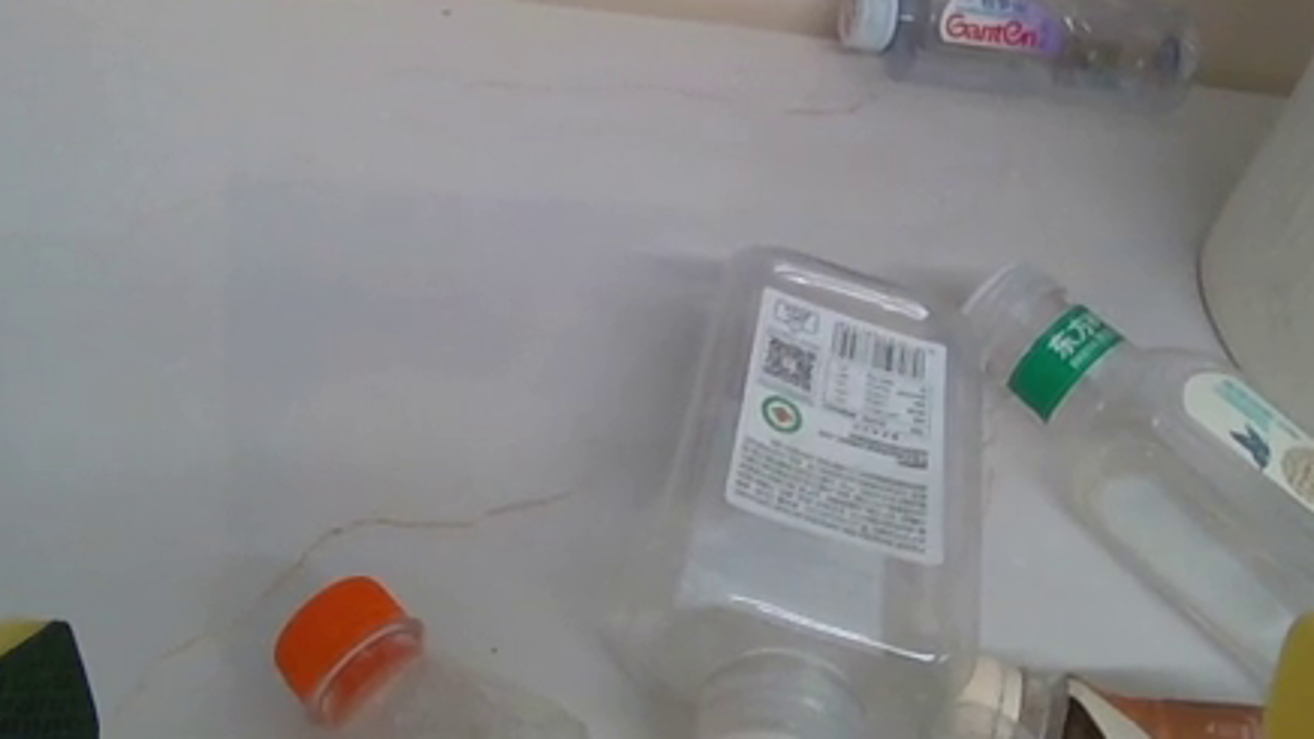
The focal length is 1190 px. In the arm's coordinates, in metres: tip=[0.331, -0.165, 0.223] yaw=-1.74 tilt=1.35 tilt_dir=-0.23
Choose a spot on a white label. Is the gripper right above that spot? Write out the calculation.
White label: at (836, 481)
Spot straight below the gripper: below the image
Error right in the image ≈ 0.086 m
Error up in the image ≈ 0.157 m
Image right, in the arm's axes = (cos(yaw), sin(yaw)) = (cos(-1.74), sin(-1.74)) = (-0.168, -0.986)
Image up, in the arm's axes = (-sin(yaw), cos(yaw)) = (0.986, -0.168)
Move = error right * image right + error up * image up = 0.086 * (-0.168, -0.986) + 0.157 * (0.986, -0.168) = (0.140, -0.111) m
Target = tip + move = (0.331, -0.165) + (0.140, -0.111) = (0.471, -0.276) m
Length of the move = sqrt(0.140^2 + (-0.111)^2) = 0.179 m
Lined up (within 0.02 m)? 0.179 >= 0.02, so no
